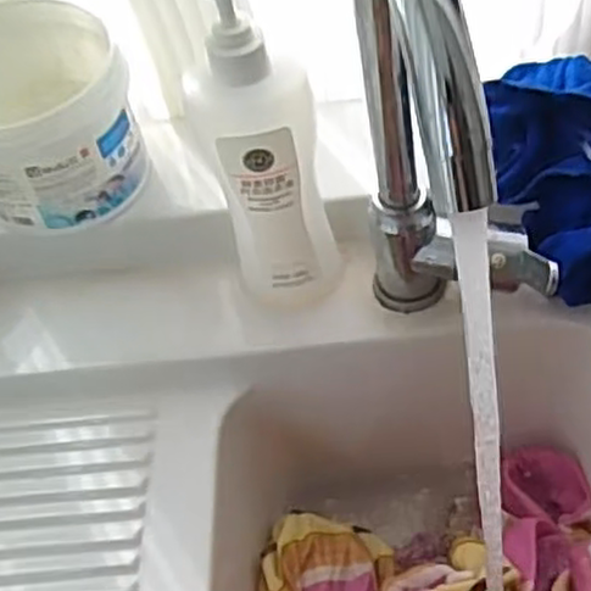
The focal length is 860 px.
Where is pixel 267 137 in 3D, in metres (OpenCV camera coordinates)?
(-0.013, -0.082, 0.462)

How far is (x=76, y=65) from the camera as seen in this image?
603 millimetres

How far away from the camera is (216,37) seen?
43.4 cm

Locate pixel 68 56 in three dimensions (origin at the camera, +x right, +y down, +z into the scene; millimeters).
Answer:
(-143, -155, 600)

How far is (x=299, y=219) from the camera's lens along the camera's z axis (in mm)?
509

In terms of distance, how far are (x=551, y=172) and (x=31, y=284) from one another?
38.2cm

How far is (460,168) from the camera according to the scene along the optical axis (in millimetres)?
280

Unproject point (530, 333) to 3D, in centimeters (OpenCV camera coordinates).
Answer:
(15.9, 2.5, 56.5)

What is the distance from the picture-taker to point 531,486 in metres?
0.585

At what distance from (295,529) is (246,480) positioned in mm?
46

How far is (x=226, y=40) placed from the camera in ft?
1.423

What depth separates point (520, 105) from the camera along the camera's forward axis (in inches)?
20.53

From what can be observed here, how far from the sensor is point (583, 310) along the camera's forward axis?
0.530m

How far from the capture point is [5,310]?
2.189 feet

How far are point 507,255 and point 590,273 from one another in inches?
2.10

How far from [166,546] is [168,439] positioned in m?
0.070

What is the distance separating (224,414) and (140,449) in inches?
2.12
